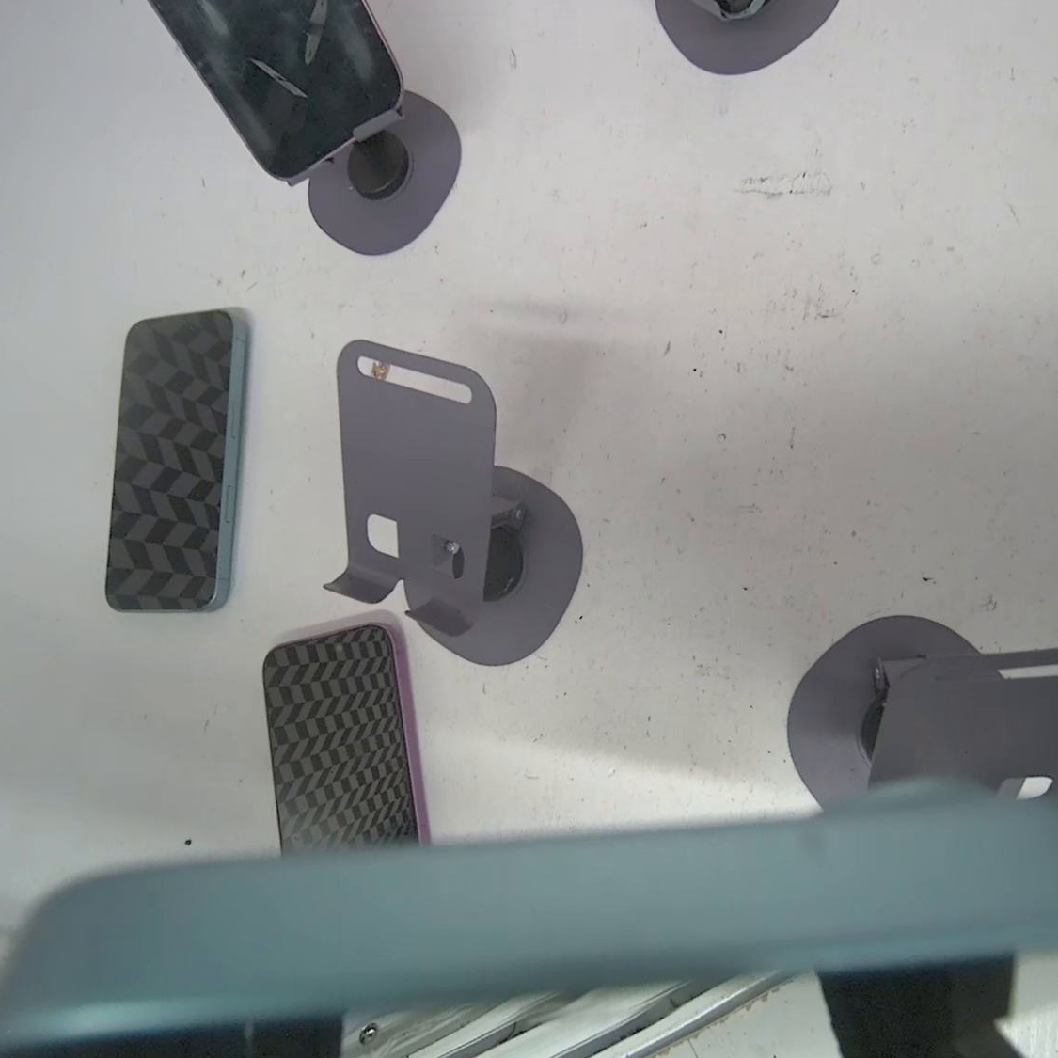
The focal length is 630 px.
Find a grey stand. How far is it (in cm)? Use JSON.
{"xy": [908, 705], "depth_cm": 15.5}
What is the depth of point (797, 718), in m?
0.257
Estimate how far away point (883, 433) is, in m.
0.266
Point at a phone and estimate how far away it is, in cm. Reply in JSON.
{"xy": [175, 490], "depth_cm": 33.6}
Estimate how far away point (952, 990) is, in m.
0.063
